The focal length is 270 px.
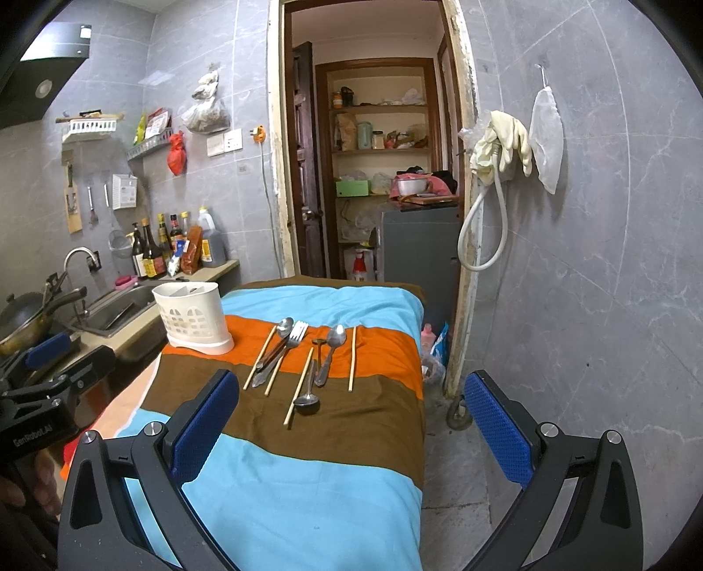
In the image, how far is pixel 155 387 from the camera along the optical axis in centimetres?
37.7

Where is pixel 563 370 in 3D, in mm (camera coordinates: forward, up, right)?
(468, -180, 504)

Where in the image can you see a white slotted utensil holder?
(190, 318)

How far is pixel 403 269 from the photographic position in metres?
1.377

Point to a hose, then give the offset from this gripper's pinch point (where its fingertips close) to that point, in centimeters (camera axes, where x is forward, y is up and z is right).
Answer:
(504, 221), offset (61.6, 26.8, 49.9)

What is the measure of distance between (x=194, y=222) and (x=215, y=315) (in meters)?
0.820

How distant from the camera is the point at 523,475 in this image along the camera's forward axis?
0.178ft

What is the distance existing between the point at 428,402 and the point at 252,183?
129.2cm

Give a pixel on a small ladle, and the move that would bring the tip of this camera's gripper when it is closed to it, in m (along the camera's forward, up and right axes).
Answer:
(307, 398), offset (0.228, -0.110, -0.059)

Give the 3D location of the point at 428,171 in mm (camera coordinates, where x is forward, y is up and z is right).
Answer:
(2002, 1001, 653)

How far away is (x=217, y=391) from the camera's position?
88 mm

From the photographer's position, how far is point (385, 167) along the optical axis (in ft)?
6.769

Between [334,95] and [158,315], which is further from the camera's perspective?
[334,95]

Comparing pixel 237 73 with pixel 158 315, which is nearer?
pixel 158 315

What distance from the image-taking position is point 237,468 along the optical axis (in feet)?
0.814

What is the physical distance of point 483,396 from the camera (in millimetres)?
89

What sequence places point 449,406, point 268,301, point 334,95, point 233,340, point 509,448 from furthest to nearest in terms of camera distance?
point 334,95
point 449,406
point 268,301
point 233,340
point 509,448

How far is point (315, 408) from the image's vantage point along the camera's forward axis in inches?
13.30

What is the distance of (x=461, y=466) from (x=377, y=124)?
2380 millimetres

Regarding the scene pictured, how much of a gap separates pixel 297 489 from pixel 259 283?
1.971ft
